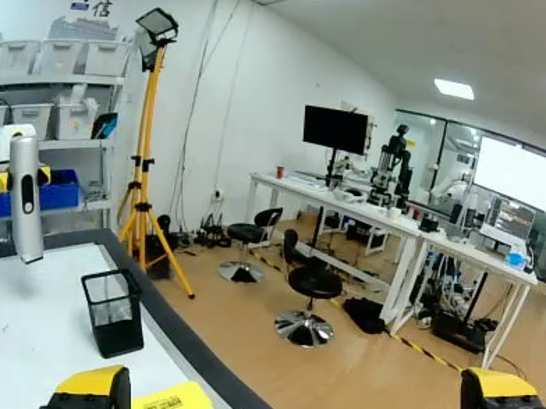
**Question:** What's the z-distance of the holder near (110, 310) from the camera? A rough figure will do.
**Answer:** 0.3 m.

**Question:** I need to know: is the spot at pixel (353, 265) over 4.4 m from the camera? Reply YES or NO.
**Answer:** NO.

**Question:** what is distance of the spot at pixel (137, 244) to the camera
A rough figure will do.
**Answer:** 2.0 m.

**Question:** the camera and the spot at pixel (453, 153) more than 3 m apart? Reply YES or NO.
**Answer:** YES.

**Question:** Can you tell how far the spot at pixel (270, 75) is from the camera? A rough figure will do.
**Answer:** 3.2 m.

